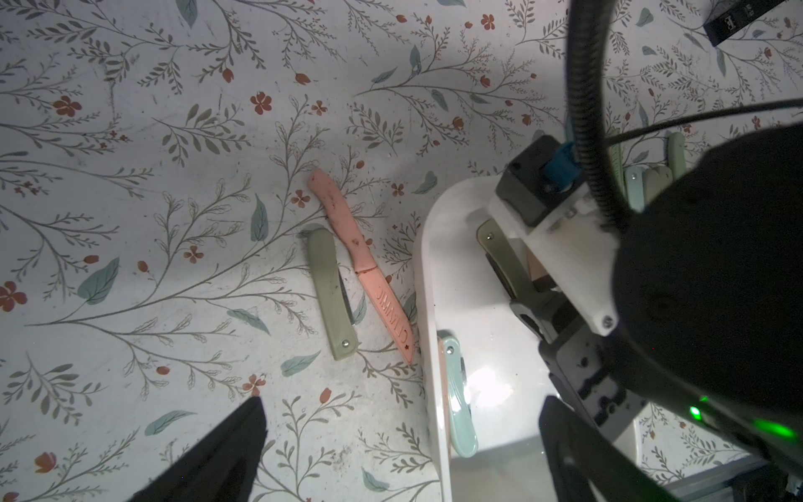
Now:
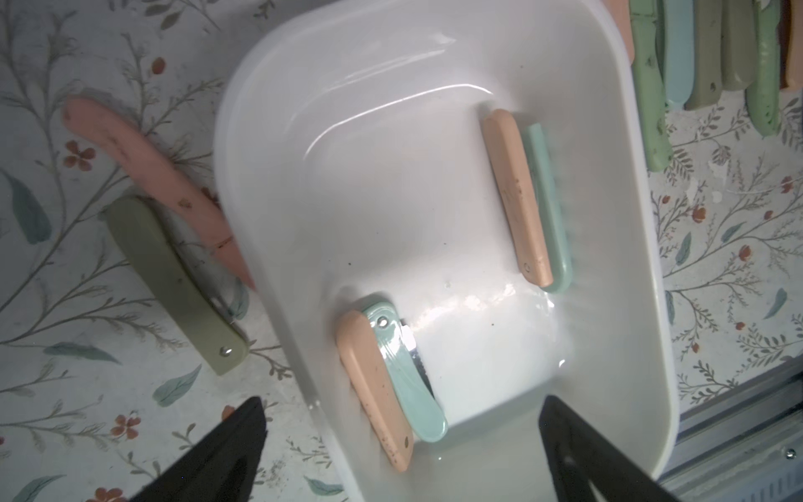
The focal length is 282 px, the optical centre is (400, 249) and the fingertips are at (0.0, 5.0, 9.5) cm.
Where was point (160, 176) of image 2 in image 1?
[347, 222]
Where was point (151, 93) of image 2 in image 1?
[351, 176]
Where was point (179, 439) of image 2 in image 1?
[285, 407]
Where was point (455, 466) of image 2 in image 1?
[477, 485]
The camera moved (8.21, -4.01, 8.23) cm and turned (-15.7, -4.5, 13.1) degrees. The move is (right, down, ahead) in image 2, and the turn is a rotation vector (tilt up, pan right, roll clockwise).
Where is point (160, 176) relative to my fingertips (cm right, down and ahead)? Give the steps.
Same point in image 1: (347, 222)
Lens distortion: small
Without the rotation = (347, 222) rotated by (15.7, 4.5, -13.1) degrees = (353, 153)
Parallax in x = 353 - 160 = 193 px
Pixels from centre = 353 - 400 = -47 px
Depth = (focal length * move right - pixels from centre * move ahead) / parallax = (282 * 8.21 - (-47) * 8.23) / 193 = (2315.22 - (-386.81)) / 193 = 2702.03 / 193 = 14.0 cm
Right of the camera ~ -12.0 cm
Down from the camera ~ -3.4 cm
From the fingertips = (right, down, depth) - fingertips = (-12.0, -3.4, 14.0) - (0.0, 5.0, 9.5) = (-12.0, -8.4, 4.5) cm
Between the fingers? no
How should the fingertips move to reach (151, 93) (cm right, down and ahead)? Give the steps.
Same point in image 1: (351, 176)
Lens distortion: small
Without the rotation = (351, 176) rotated by (15.7, 4.5, -13.1) degrees = (343, 100)
Parallax in x = 343 - 151 = 192 px
Pixels from centre = 343 - 400 = -57 px
Depth = (focal length * move right - pixels from centre * move ahead) / parallax = (282 * 8.21 - (-57) * 8.23) / 192 = (2315.22 - (-469.11)) / 192 = 2784.33 / 192 = 14.5 cm
Right of the camera ~ -12.9 cm
Down from the camera ~ -7.6 cm
From the fingertips = (right, down, depth) - fingertips = (-12.9, -7.6, 14.5) - (0.0, 5.0, 9.5) = (-12.9, -12.6, 5.0) cm
Between the fingers? no
